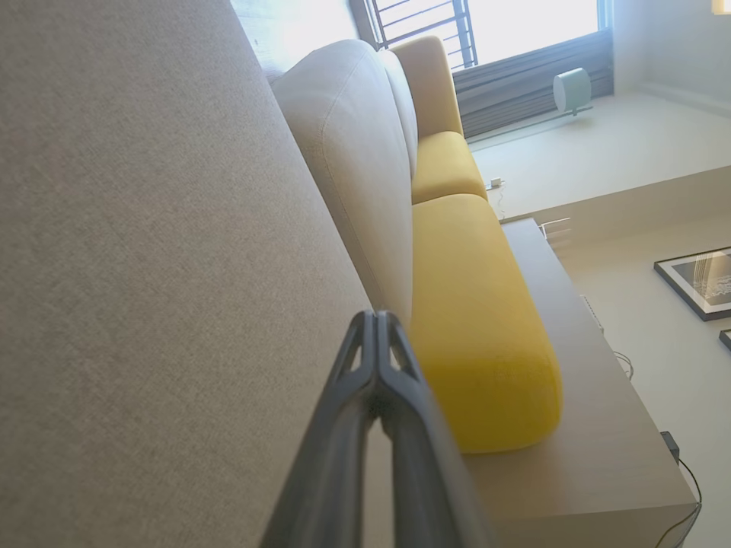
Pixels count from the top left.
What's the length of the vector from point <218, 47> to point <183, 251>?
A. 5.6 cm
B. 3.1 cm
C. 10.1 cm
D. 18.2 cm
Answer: D
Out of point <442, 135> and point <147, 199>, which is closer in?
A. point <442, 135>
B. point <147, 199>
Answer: B
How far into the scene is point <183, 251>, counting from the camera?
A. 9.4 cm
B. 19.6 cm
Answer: B
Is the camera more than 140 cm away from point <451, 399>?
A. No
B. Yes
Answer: A
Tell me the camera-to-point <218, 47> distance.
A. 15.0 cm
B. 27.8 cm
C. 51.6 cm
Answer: B
